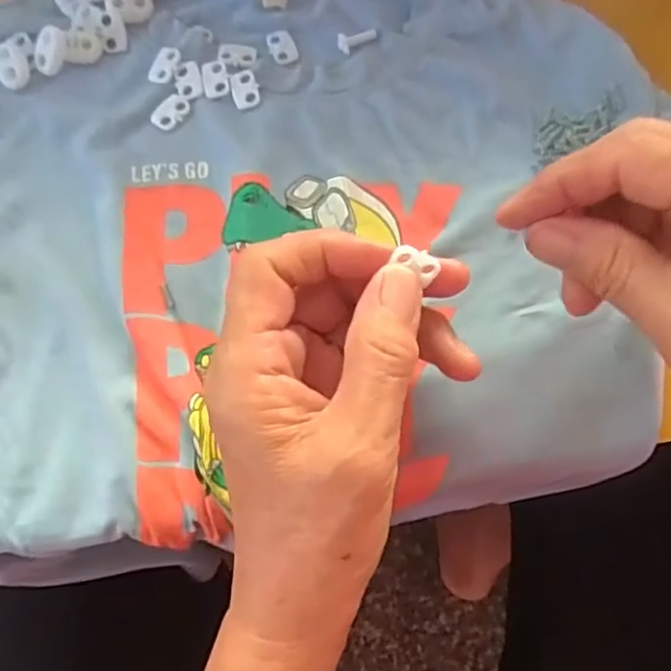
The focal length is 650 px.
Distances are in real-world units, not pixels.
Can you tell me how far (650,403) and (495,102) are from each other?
15.3 cm

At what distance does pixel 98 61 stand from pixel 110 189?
0.236 feet

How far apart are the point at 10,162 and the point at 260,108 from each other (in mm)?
118

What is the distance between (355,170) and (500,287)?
0.277 feet

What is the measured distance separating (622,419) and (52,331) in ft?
0.785

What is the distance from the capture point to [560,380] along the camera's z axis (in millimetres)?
272

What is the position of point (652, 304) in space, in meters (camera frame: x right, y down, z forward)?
(0.098, -0.010, 0.200)

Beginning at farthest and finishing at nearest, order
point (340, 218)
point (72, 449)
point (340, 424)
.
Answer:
point (340, 218) → point (72, 449) → point (340, 424)

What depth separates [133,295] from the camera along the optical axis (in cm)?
27.6

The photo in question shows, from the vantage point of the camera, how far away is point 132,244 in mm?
284

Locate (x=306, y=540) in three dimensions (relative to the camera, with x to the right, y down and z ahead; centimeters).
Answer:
(-0.9, 6.2, 19.5)

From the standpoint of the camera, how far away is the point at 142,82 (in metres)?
0.309

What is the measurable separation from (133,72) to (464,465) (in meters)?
0.239

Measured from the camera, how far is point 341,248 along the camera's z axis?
21.0 centimetres

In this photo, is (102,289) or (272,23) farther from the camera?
(272,23)

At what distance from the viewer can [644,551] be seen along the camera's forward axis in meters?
0.346

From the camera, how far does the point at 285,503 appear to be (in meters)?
0.197

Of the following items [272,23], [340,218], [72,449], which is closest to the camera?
[72,449]

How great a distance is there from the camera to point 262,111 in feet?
0.993

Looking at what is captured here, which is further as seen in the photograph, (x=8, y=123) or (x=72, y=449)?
(x=8, y=123)

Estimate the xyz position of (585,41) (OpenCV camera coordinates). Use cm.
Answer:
(11.7, -13.8, 30.3)

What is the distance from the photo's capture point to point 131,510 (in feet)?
0.831

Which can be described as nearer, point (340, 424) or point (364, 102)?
point (340, 424)
